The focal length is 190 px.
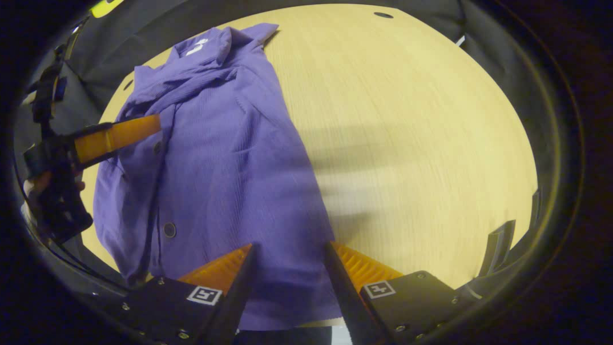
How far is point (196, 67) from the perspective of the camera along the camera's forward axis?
0.664 ft

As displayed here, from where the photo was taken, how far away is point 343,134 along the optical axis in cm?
17.5

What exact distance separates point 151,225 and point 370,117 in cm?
30.6

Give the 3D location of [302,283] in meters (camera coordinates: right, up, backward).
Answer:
(0.000, -0.108, -0.130)

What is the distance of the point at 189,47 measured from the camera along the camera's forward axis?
29.1cm

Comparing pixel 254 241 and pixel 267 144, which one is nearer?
pixel 254 241

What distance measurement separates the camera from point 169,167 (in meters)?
0.184

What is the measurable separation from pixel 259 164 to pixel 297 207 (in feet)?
0.189

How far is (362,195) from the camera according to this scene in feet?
0.509

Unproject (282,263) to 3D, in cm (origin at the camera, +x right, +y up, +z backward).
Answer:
(-1.8, -8.8, -13.8)

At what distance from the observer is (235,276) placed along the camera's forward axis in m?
0.090

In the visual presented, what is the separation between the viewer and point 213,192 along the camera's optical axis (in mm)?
160

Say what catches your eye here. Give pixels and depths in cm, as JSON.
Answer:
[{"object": "pale wooden table", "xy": [404, 125], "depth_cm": 16.9}]

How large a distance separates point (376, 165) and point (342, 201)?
0.049 metres

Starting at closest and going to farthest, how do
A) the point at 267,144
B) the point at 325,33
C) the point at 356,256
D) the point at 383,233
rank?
the point at 356,256 < the point at 383,233 < the point at 267,144 < the point at 325,33

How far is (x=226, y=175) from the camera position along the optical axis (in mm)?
161

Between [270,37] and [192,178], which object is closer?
[192,178]
